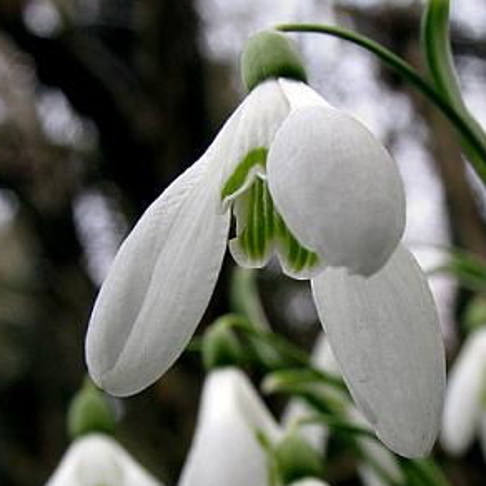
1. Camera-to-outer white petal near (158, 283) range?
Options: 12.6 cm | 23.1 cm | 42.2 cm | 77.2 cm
12.6 cm
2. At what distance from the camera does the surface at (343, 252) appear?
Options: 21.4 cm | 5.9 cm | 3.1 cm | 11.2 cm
11.2 cm
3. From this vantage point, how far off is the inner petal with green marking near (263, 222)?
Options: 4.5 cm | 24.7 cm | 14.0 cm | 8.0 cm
14.0 cm
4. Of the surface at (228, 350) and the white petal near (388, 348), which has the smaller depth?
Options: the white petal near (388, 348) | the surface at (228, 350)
the white petal near (388, 348)
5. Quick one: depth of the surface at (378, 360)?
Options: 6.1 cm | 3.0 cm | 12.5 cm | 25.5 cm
12.5 cm
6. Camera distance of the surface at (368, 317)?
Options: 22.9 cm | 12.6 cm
12.6 cm
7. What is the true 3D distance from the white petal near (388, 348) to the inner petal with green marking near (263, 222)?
2.2 cm
